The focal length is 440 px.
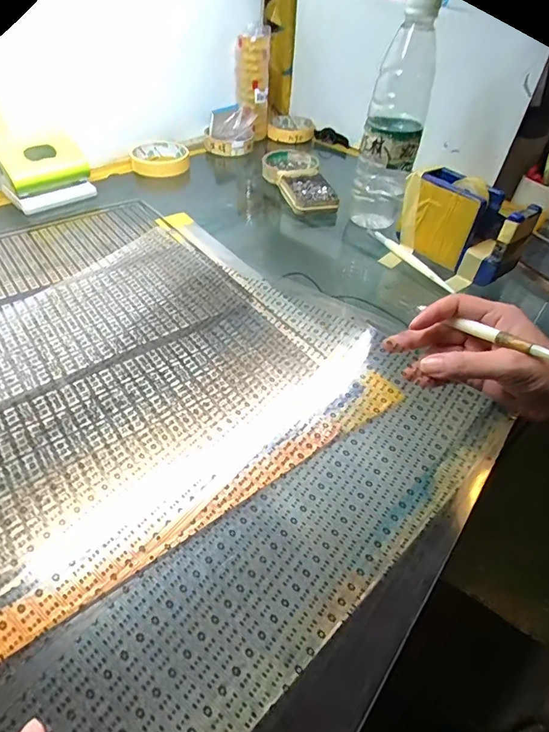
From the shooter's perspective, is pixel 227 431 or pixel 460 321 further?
pixel 460 321

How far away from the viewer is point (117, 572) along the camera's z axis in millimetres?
241

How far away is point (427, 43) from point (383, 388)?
35.4 centimetres

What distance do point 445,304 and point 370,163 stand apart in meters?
0.26

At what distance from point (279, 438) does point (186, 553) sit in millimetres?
100

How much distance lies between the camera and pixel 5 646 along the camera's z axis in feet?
0.70

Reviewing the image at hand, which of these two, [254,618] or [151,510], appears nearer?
[254,618]

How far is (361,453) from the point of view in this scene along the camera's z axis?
303 mm

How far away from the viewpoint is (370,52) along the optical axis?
0.67 meters

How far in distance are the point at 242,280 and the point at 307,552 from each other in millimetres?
269

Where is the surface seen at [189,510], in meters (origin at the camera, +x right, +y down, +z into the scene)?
(-0.053, 0.090, 0.270)

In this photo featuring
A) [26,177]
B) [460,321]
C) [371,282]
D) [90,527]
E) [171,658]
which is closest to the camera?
[171,658]

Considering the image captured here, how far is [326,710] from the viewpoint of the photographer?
0.35 m

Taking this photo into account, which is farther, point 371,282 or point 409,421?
point 371,282

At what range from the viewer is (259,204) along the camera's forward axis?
0.91 metres

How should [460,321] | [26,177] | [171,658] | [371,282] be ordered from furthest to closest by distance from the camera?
[371,282], [26,177], [460,321], [171,658]

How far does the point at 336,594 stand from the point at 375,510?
2.26 inches

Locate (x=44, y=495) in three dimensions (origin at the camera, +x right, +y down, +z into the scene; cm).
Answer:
(-14.4, 8.1, 26.8)

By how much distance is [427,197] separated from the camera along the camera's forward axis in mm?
484

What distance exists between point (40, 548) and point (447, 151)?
73.0 cm

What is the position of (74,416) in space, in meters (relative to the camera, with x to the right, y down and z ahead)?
(-0.146, 0.037, 0.314)

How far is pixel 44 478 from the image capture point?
10.88 inches

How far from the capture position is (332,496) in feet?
0.93
